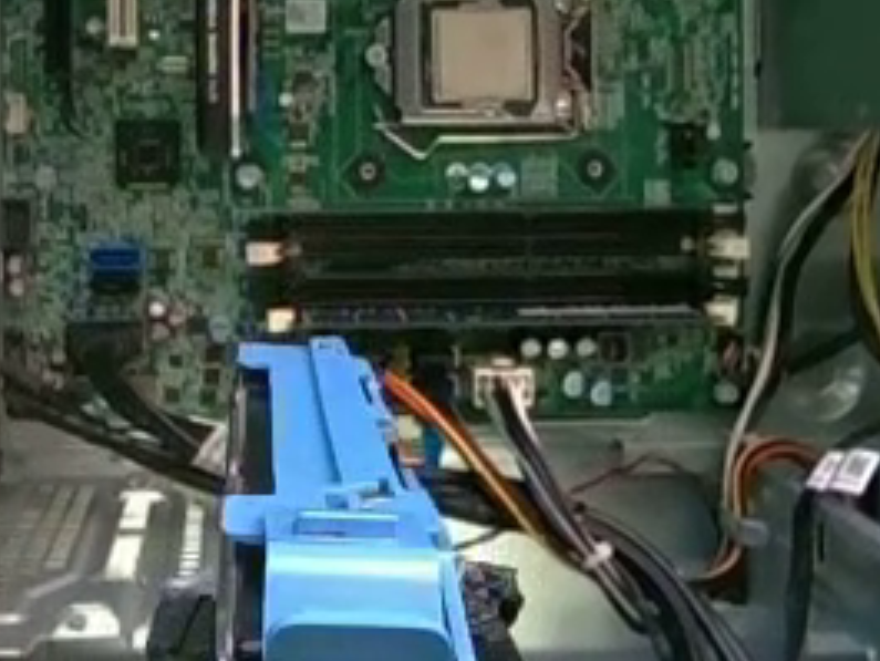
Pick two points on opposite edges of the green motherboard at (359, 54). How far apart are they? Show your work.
True size ~ 24.3 cm
Edge pixels: (1, 48), (745, 61)
Size in the image = sqrt((745 - 1)**2 + (61 - 48)**2) = 744 px
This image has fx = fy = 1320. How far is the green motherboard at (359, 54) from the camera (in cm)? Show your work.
Depth = focal length * true size / size in the image = 1320 * 24.3 / 744 = 43.1 cm
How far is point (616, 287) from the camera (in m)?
0.424
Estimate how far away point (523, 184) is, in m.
0.429
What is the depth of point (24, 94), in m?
0.427
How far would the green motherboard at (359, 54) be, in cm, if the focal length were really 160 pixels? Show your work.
Depth = focal length * true size / size in the image = 160 * 24.3 / 744 = 5.2 cm
